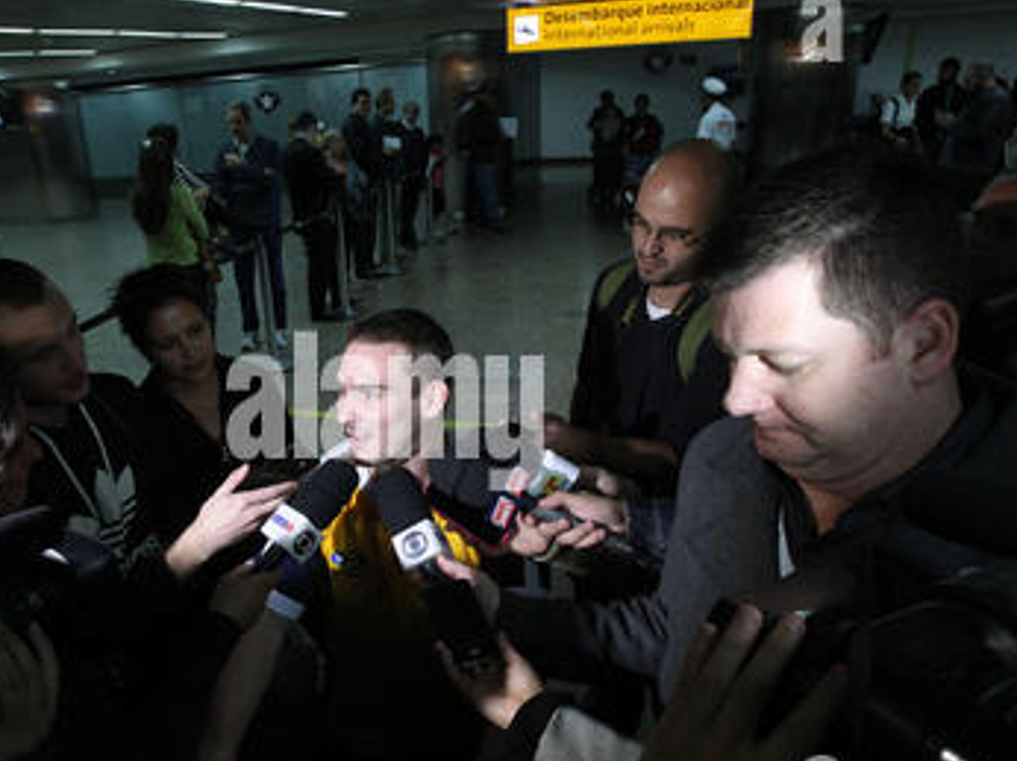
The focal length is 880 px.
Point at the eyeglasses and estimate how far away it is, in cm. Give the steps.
Pixel: (662, 233)
Edges: (630, 224), (698, 242)
Apparent size = √((698 - 630)² + (242 - 224)²) = 70 px
Actual size ≈ 13.8 cm
Distance from the camera = focal length · actual size / apparent size = 880 · 13.8 / 70 = 173.5 cm
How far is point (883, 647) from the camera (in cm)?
66.9
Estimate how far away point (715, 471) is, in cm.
111.1
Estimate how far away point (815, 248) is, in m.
0.96
